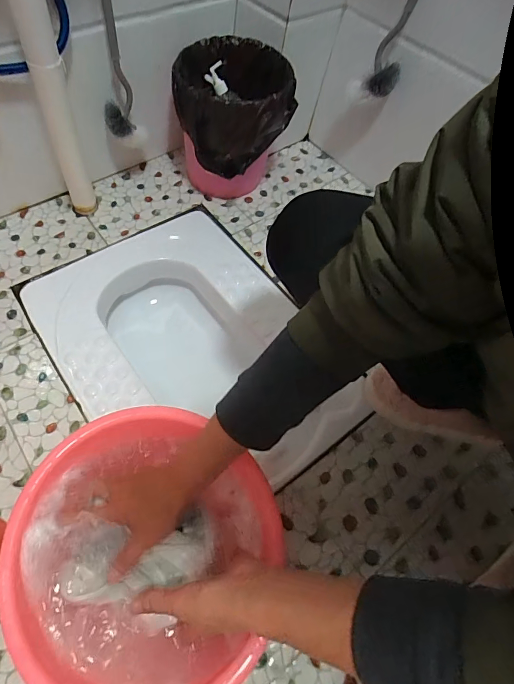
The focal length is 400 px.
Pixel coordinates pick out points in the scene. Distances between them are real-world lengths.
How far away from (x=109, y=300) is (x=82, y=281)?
0.067 m

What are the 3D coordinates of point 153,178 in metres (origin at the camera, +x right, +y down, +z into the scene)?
(-0.254, -0.396, 0.911)

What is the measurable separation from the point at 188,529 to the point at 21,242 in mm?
631

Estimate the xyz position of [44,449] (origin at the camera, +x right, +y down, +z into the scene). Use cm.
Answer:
(-32.3, 16.1, 56.9)

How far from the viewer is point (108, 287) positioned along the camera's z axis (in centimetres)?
74.8

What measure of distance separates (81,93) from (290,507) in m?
0.802

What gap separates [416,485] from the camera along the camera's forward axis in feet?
2.144

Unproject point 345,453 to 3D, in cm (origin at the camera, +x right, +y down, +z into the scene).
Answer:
(13.1, 17.1, 65.7)

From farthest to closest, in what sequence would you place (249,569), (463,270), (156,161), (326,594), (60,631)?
(156,161) → (60,631) → (249,569) → (326,594) → (463,270)

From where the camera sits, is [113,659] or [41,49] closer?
[113,659]

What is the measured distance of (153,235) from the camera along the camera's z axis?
82.4 centimetres

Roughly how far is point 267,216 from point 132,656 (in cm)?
79.8

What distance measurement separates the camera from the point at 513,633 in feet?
0.852

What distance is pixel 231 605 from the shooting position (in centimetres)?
35.7

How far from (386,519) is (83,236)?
2.436 feet

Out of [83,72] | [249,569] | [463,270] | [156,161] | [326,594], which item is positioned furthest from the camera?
[156,161]

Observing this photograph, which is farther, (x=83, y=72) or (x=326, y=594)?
(x=83, y=72)

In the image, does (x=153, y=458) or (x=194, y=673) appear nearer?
(x=194, y=673)

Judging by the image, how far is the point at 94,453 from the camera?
50.9 centimetres

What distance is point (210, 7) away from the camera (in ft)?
2.528

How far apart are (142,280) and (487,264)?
26.60 inches

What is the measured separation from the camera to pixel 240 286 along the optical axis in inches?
31.28

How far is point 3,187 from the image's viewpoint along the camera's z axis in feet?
2.376
